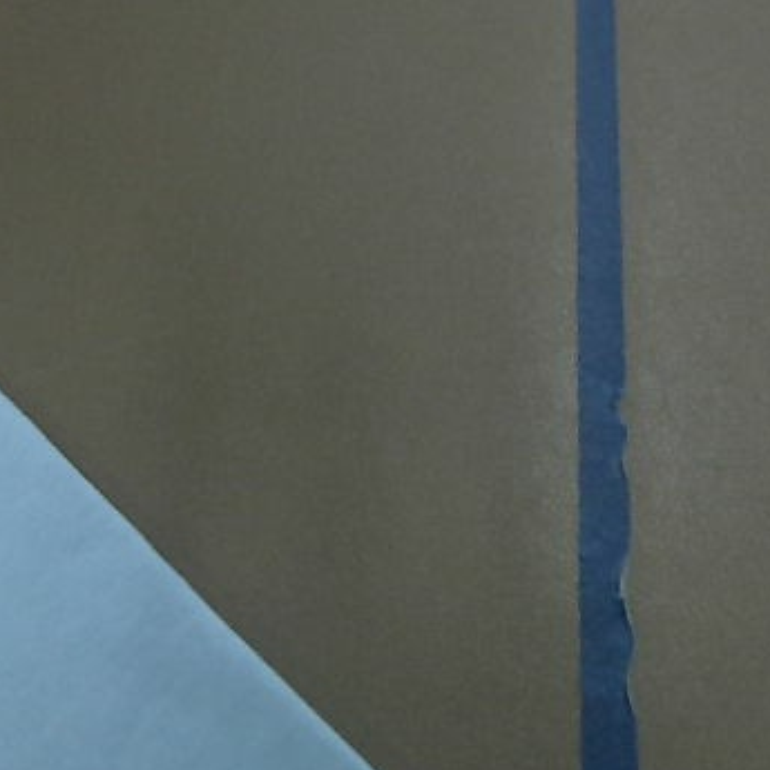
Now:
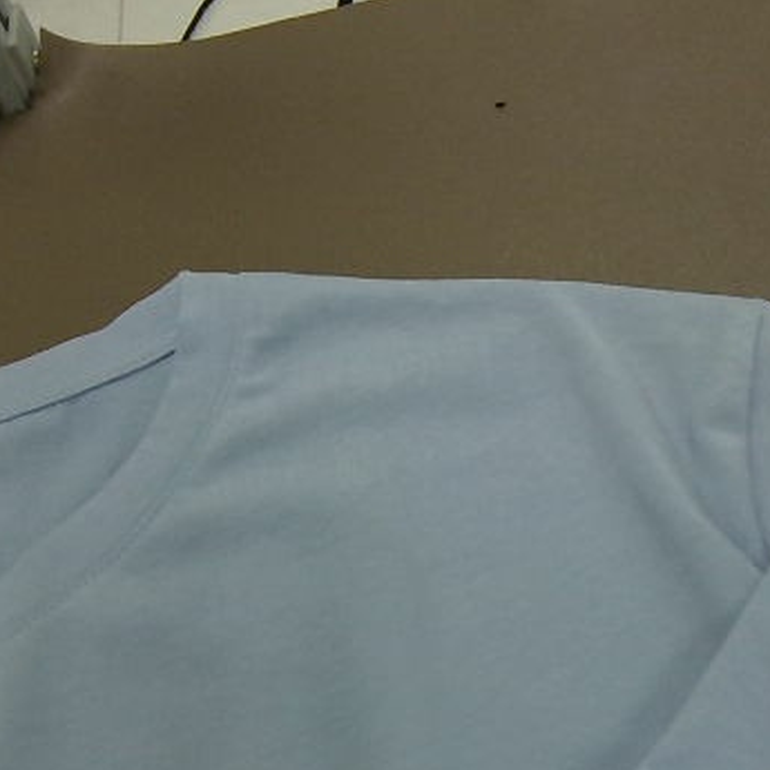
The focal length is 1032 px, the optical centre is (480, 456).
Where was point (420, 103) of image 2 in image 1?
out of view
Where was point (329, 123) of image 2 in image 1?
out of view
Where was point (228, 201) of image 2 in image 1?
out of view
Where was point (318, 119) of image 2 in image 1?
out of view
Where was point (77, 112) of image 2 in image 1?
out of view
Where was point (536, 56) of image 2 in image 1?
out of view
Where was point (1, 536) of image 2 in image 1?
out of view
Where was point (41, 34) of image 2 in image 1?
out of view
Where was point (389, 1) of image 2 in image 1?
out of view
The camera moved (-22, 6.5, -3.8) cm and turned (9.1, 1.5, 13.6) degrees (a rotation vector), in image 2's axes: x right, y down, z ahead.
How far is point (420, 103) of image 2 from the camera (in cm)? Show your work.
Match in image 1: out of view, so can't triangulate
Depth ≈ 34.6 cm
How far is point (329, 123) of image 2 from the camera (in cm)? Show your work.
Match in image 1: out of view, so can't triangulate
Depth ≈ 34.6 cm
